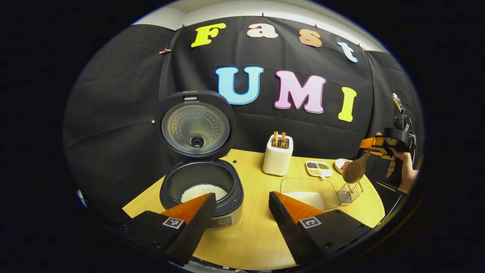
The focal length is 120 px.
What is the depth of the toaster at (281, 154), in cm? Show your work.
Actual size ≈ 11.8 cm
Opposite edges: (265, 151), (291, 156)
Size in the image = √((291 − 265)² + (156 − 151)²) = 26 px
Depth = focal length × actual size / size in the image = 120 × 11.8 / 26 = 54.5 cm
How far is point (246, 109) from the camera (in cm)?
77.7
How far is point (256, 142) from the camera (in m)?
0.847
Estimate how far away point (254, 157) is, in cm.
72.9
